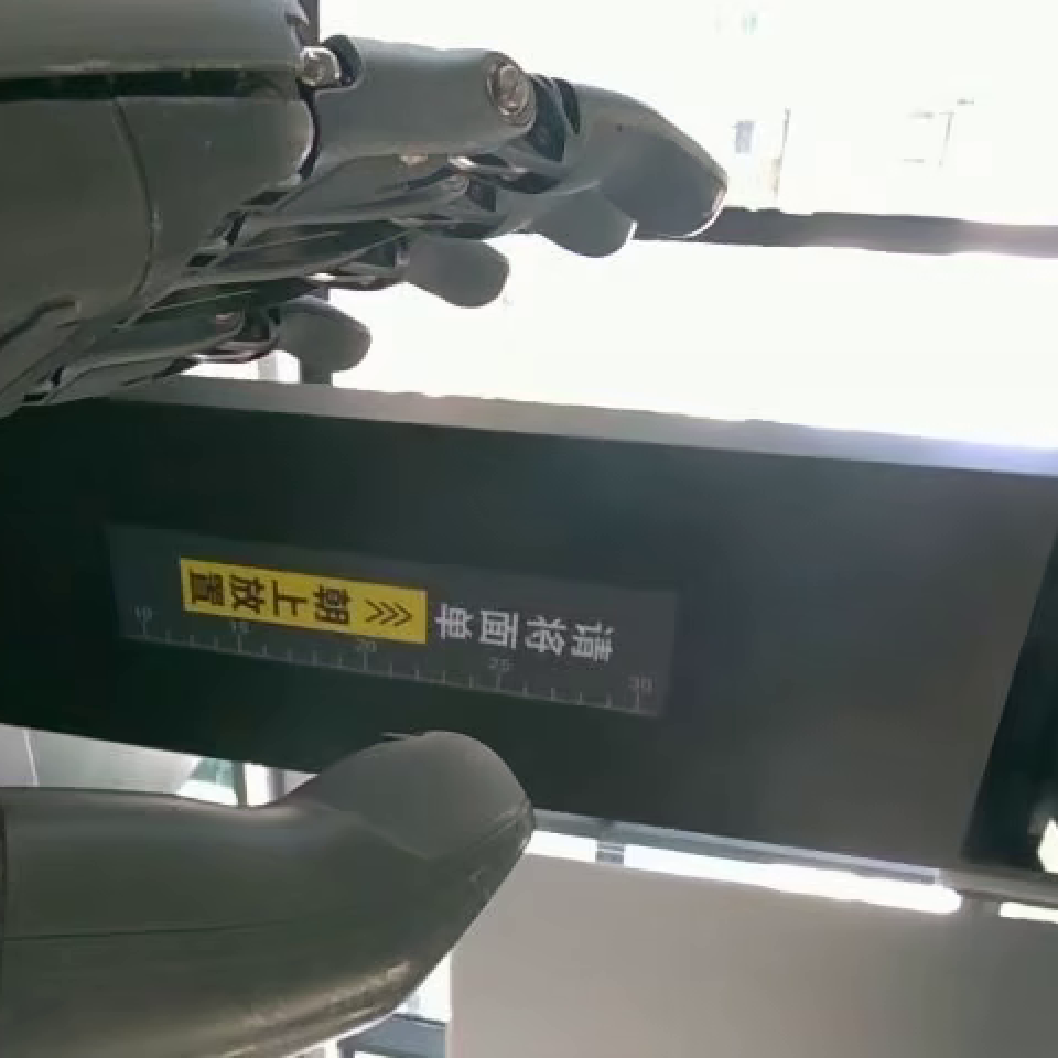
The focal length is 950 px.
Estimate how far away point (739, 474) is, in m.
0.267
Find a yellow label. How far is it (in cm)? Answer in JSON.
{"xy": [325, 605], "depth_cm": 31.3}
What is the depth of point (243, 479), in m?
0.302
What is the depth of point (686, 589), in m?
0.283
